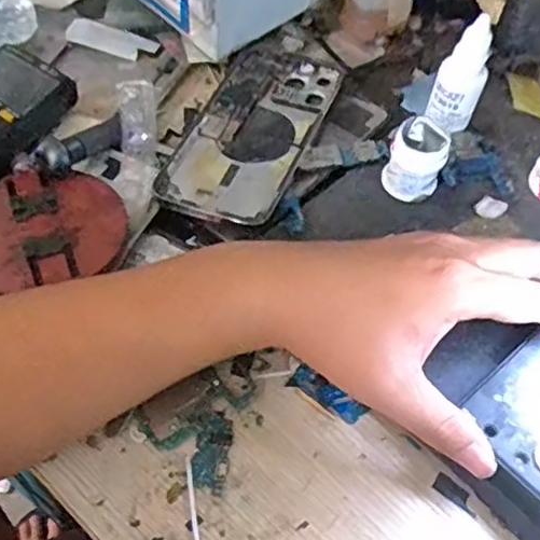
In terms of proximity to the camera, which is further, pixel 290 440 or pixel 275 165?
pixel 275 165

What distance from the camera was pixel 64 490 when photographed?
339mm

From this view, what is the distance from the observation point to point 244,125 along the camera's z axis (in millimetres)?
460

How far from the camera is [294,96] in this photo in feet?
1.577

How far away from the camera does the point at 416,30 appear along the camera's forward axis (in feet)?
1.819

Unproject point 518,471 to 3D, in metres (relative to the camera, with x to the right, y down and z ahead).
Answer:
(0.123, 0.099, 0.321)

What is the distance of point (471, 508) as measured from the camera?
345mm

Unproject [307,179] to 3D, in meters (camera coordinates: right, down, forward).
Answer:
(0.023, -0.054, 0.435)

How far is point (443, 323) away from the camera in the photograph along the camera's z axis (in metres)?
0.324

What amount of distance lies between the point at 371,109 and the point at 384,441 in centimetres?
23.3

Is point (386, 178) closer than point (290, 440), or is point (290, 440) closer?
point (290, 440)

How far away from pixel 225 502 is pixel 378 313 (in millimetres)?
127

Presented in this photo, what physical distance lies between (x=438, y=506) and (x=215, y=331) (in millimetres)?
153

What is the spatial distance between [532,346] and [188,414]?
19.1 centimetres

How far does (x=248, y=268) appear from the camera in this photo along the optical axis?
0.338 m

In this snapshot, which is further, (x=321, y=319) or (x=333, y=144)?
(x=333, y=144)

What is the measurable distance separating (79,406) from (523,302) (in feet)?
0.750

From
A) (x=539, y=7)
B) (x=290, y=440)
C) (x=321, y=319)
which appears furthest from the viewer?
(x=539, y=7)

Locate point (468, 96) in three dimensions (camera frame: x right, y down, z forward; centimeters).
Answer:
(12.4, -10.5, 44.8)

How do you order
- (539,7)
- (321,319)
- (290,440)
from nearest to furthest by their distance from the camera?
(321,319), (290,440), (539,7)

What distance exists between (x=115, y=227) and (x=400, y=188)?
174 mm

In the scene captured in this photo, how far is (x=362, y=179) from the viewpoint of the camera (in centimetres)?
44.2

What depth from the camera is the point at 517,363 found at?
1.166ft
